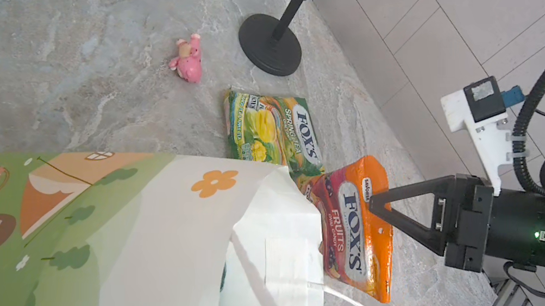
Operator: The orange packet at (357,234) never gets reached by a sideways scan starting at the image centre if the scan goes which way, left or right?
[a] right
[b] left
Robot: b
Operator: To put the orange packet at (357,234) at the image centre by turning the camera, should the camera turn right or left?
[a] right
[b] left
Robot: a
